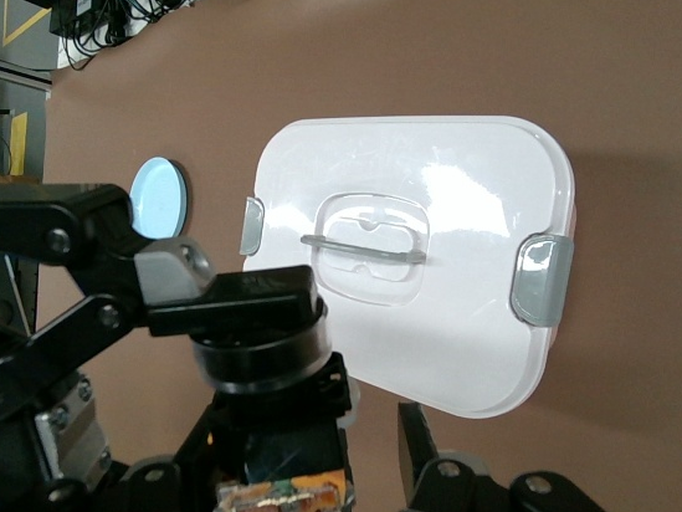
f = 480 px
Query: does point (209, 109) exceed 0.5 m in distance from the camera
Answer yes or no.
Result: yes
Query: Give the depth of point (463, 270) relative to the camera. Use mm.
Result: 377 mm
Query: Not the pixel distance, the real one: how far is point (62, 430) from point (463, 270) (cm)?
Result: 31.0 cm
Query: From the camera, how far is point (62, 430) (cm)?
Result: 11.6 cm
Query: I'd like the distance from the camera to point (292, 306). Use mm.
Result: 105 mm
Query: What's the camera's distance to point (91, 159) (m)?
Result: 1.103 m
